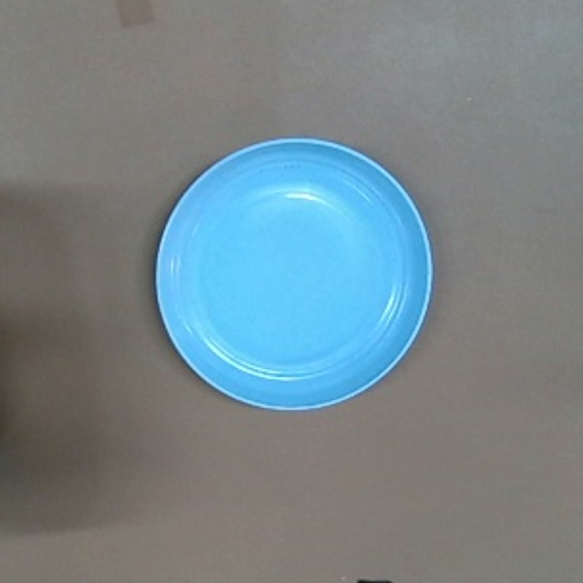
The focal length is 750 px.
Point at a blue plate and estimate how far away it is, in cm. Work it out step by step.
Location: (293, 270)
Opposite edges: (156, 274), (431, 274)
Size in the image = 431 - 156 = 275 px
True size ≈ 19.9 cm
Depth = focal length × true size / size in the image = 750 × 19.9 / 275 = 54.3 cm
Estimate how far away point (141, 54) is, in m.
0.533
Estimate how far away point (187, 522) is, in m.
0.604
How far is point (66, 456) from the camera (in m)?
0.595
